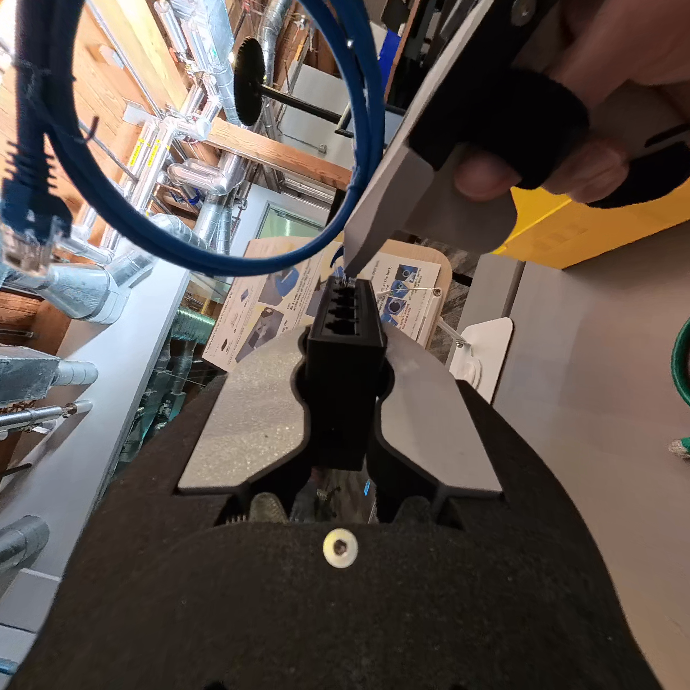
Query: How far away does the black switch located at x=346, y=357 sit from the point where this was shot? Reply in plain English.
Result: 3.4 inches.
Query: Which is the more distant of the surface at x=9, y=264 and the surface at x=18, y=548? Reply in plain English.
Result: The surface at x=18, y=548 is further.
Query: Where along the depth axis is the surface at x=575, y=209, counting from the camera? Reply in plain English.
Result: It's 11.1 inches away.
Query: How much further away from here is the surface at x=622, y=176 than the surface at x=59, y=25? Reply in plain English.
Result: Estimated 1.6 inches.
